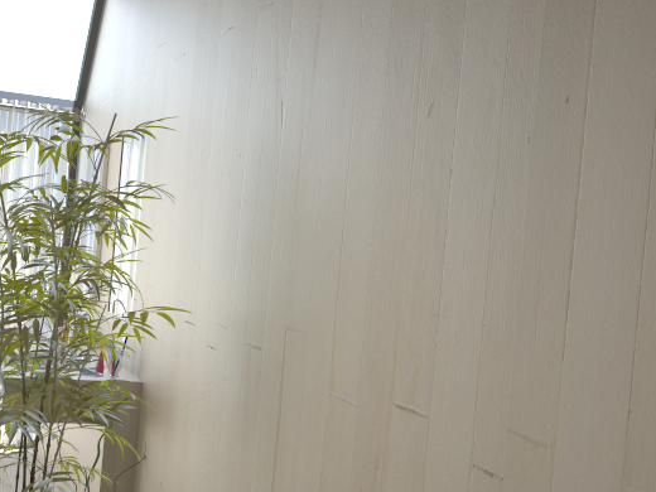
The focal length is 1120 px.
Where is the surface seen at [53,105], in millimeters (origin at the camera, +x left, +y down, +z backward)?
(1666, -857, -7040)

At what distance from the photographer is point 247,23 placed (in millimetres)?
3547

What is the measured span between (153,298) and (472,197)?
9.15 ft

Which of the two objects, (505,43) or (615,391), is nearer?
(615,391)

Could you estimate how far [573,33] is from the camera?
1707 millimetres

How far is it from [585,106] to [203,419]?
2.29m

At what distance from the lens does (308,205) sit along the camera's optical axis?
2.84m

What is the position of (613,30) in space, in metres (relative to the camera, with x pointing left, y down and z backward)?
(-0.42, -0.31, -1.60)

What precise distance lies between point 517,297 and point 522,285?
23mm

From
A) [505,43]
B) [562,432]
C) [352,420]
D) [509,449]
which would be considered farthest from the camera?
[352,420]

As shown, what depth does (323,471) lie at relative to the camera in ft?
8.47

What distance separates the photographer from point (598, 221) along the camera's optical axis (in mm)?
1596

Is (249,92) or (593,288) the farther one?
(249,92)

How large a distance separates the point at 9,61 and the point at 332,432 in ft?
49.8

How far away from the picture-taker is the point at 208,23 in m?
4.05

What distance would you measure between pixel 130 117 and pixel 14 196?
1.76 metres

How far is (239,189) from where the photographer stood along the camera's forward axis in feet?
11.4

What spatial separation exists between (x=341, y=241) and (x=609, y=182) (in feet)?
3.58

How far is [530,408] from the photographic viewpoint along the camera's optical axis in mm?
1731

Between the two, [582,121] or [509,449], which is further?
[509,449]

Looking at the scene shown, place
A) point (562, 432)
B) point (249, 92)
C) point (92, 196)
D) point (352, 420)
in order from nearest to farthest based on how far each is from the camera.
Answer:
point (562, 432) < point (352, 420) < point (92, 196) < point (249, 92)

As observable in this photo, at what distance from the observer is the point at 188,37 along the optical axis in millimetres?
4354

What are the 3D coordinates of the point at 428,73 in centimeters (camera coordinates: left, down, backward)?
(-20, -34, -221)
